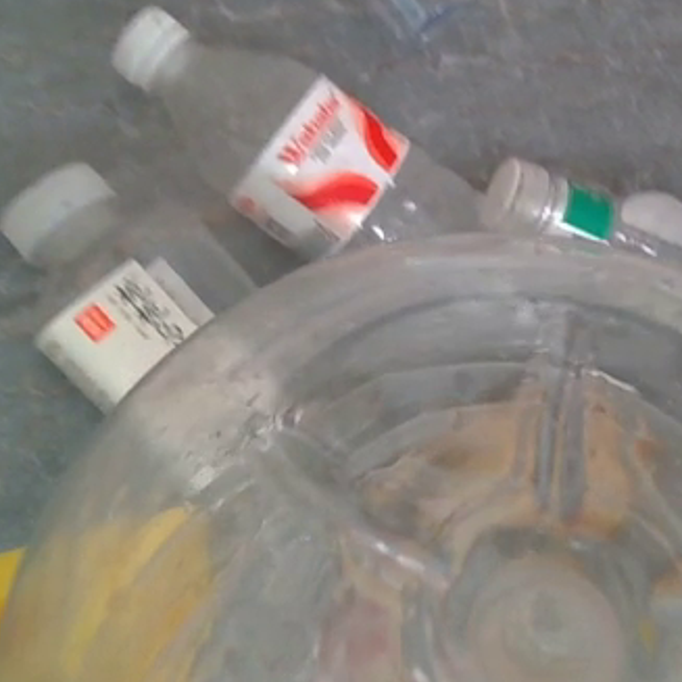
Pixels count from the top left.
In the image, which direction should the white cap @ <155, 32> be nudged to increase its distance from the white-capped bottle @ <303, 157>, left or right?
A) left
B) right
A
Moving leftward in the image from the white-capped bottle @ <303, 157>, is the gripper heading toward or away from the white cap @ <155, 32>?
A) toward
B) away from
A
